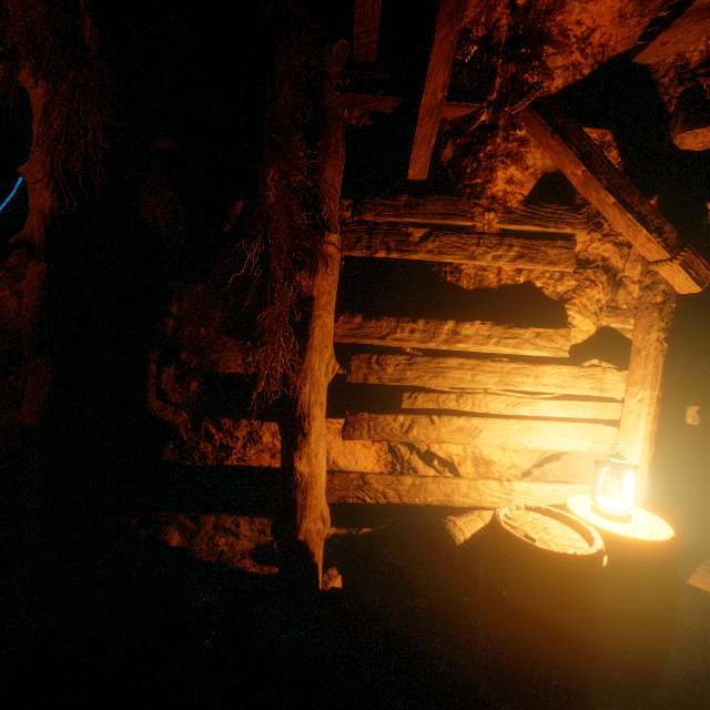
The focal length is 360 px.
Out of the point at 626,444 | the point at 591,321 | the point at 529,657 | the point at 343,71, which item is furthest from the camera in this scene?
the point at 591,321

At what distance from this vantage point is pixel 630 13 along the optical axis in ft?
7.02

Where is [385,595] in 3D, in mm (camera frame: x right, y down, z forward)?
(249, 1964, 2902)

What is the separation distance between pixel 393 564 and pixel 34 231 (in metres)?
3.74

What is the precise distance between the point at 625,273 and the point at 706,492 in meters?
2.67

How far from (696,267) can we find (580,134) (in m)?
1.23

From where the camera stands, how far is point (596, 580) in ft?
6.46

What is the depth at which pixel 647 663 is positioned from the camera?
7.06 ft

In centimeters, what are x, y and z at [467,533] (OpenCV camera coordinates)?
(88, 139, 278)

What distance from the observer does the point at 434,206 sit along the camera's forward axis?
281cm

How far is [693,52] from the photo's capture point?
226cm

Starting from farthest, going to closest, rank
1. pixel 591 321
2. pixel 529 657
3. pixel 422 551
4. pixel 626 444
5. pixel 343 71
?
pixel 422 551 > pixel 591 321 > pixel 626 444 > pixel 343 71 > pixel 529 657

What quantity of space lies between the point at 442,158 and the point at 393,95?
1.97 ft

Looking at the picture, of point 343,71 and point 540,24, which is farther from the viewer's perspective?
point 343,71

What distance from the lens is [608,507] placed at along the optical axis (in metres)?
2.45

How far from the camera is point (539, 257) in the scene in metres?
2.87

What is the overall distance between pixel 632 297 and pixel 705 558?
307cm

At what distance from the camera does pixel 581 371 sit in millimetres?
2961

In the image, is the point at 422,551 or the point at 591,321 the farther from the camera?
the point at 422,551

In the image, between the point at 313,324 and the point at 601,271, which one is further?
the point at 601,271

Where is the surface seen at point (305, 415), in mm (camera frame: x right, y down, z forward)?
(-359, 440, 2584)

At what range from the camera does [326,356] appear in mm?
2617

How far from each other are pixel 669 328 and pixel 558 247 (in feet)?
3.31
